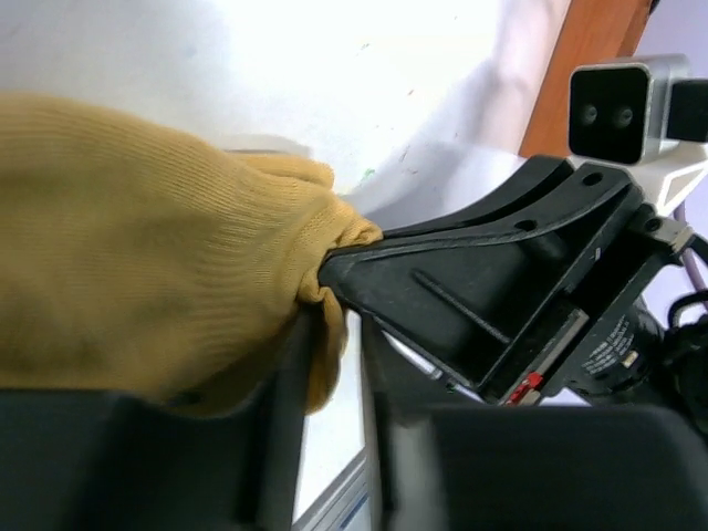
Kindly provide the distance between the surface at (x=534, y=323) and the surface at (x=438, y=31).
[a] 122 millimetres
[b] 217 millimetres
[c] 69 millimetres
a

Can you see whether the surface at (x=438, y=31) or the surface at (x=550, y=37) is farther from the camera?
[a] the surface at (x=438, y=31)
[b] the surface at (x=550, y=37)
b

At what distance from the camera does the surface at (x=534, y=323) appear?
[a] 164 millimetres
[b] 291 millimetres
a

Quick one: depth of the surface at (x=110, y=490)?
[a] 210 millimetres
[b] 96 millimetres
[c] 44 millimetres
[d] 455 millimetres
c

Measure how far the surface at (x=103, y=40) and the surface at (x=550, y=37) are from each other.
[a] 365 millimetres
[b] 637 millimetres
a

